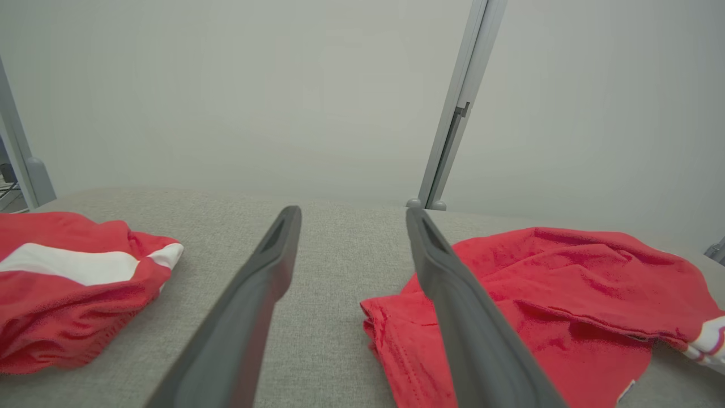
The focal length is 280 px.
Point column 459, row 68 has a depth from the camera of 60 centimeters.
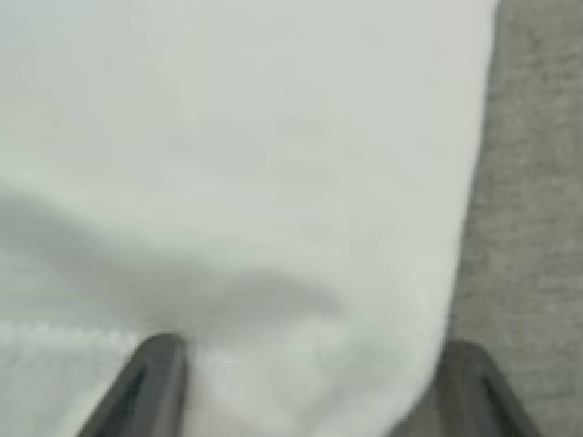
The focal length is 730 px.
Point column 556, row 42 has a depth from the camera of 11 centimeters.
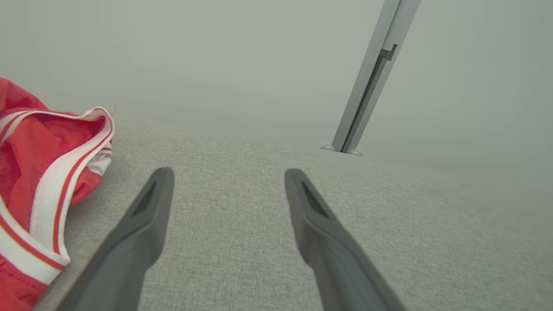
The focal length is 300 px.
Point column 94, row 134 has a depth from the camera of 25 centimeters.
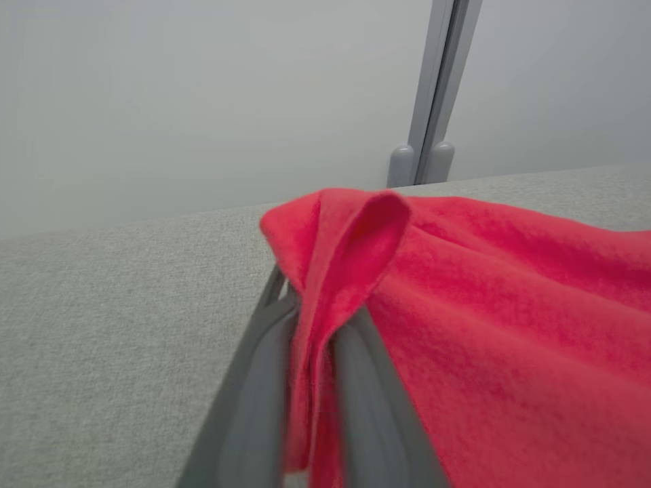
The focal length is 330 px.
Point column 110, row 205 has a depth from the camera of 55 centimeters.
